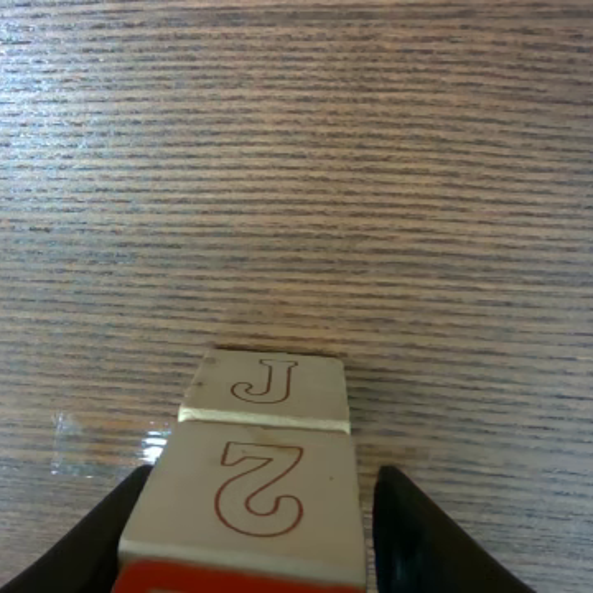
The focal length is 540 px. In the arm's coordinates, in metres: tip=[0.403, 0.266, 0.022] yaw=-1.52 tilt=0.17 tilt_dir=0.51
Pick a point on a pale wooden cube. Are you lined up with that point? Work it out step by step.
Pale wooden cube: pixel (246, 508)
Where the gripper would land: (278, 407)
Gap right in the image: about 0.000 m
Gap up in the image: about 0.013 m (measured parallel to the ground, though from here the point appears below the landing spot)
Image right, in the arm's axes = (cos(yaw), sin(yaw)) = (cos(-1.52), sin(-1.52)) = (0.051, -0.999)
Image up, in the arm's axes = (-sin(yaw), cos(yaw)) = (0.999, 0.051)
Move = gap right * image right + gap up * image up = 0.000 * (0.051, -0.999) + 0.013 * (0.999, 0.051) = (0.013, 0.001) m
Goal = tip + move = (0.403, 0.266) + (0.013, 0.001) = (0.416, 0.267) m
Distance to move = sqrt(0.013^2 + 0.001^2) = 0.013 m
Lined up (within 0.02 m)? 0.013 < 0.02, so yes
